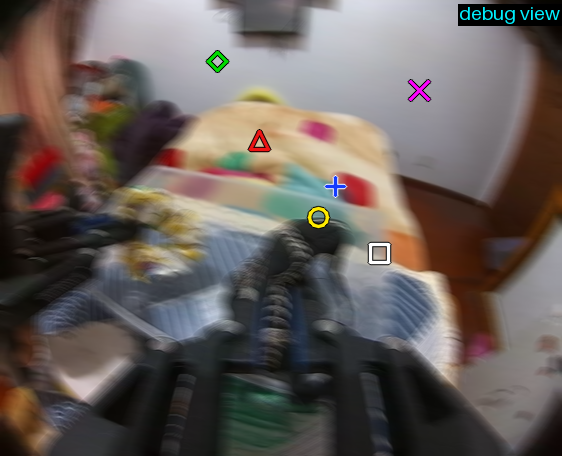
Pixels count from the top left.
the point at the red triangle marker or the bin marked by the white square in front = The bin marked by the white square.
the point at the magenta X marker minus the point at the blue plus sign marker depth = 481mm.
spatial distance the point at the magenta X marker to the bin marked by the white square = 1515mm.
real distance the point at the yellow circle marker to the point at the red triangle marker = 449mm.
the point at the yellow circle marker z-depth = 208mm.
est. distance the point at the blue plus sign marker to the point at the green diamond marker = 1279mm.
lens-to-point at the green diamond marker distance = 1056mm.
